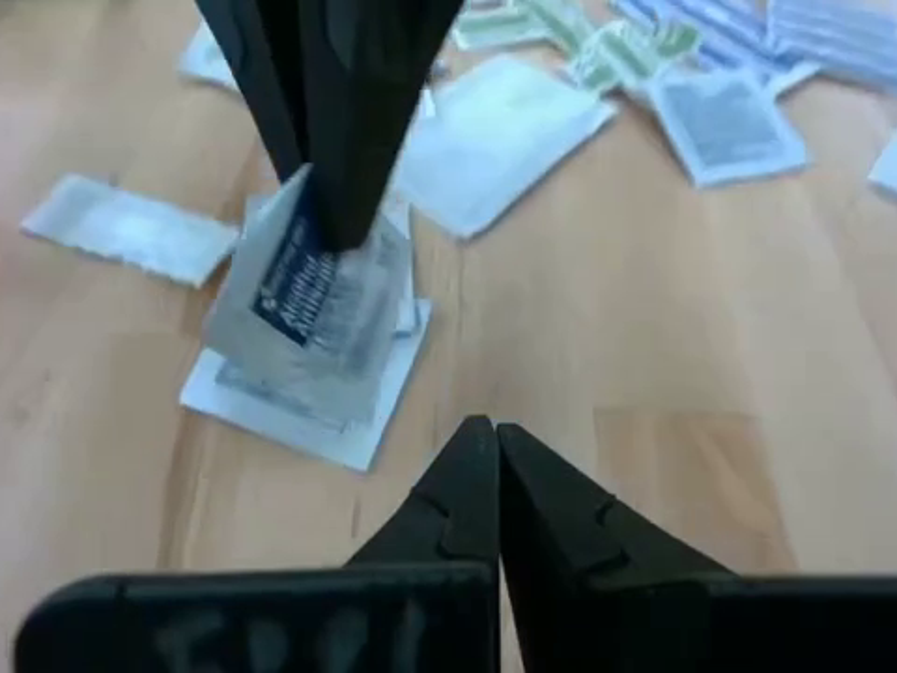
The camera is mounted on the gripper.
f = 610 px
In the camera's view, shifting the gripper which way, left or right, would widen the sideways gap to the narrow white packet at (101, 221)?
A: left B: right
B
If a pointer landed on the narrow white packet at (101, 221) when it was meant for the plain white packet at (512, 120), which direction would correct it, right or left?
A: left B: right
B
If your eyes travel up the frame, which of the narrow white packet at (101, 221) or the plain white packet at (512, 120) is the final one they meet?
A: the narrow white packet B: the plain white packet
B
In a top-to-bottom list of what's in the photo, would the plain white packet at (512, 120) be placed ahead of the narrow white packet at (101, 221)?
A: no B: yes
B
